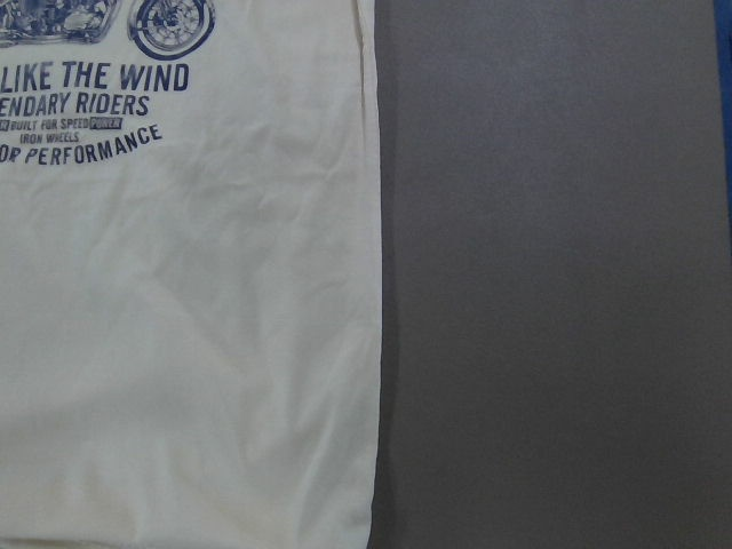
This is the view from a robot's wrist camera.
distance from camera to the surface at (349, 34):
11.9 inches
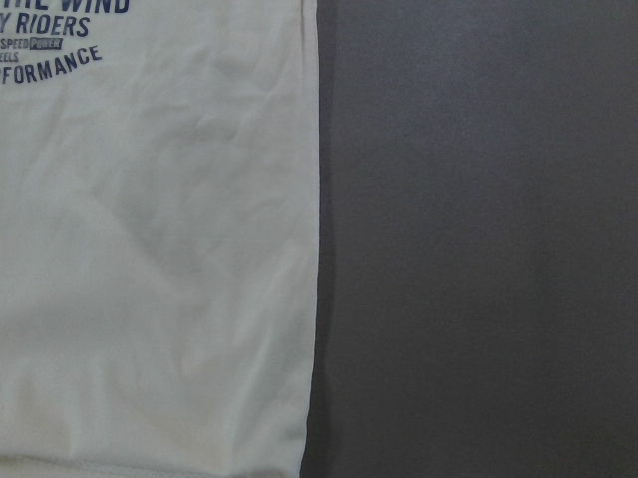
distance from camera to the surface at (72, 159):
9.6 inches
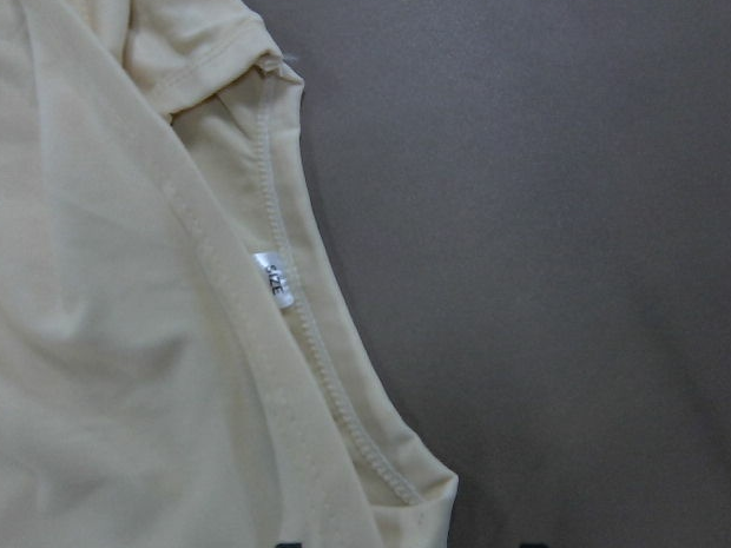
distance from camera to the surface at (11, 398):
7.0 inches
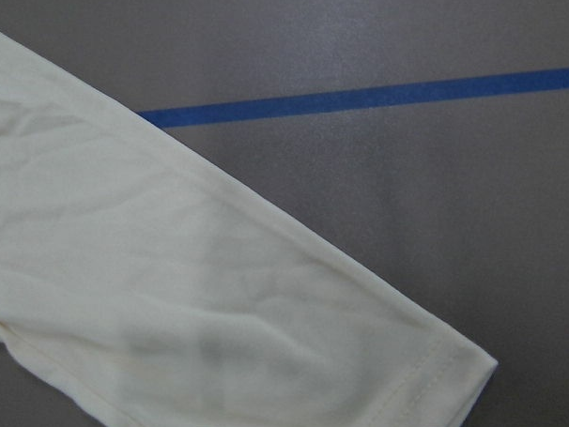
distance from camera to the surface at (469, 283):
6.8 inches
